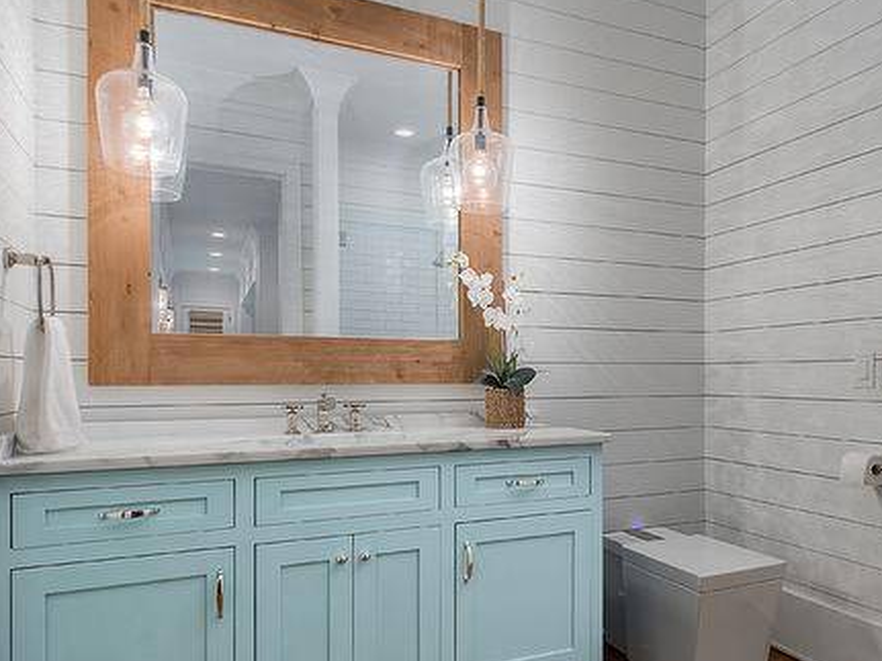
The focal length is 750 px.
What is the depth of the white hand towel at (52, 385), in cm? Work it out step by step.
Endpoints: (48, 315), (48, 454)
Actual size: about 34.5 cm
Size in the image = 454 - 315 = 139 px
Depth = focal length * actual size / size in the image = 750 * 34.5 / 139 = 186.2 cm
